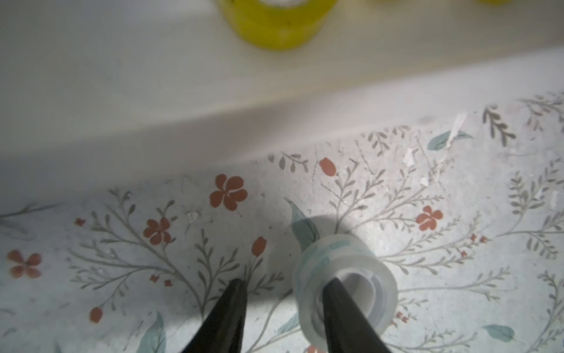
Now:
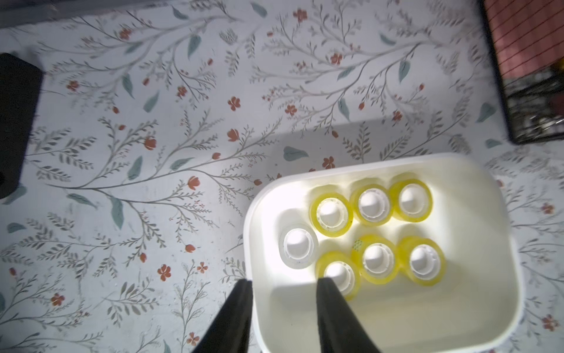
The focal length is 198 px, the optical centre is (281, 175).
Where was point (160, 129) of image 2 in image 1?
out of view
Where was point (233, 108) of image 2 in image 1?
out of view
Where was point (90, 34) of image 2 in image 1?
out of view
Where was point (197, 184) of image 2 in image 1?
out of view
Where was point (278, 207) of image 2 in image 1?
out of view
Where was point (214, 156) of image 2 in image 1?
out of view
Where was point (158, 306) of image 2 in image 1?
out of view
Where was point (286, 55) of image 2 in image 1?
out of view
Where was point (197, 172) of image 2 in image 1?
out of view
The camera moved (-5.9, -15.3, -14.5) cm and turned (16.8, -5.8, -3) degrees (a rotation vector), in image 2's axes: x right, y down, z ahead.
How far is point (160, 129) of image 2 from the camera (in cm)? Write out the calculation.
In image 1: out of view, so can't triangulate
Depth ~ 25.6 cm
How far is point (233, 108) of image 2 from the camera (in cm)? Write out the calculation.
In image 1: out of view, so can't triangulate
Depth ~ 25.9 cm
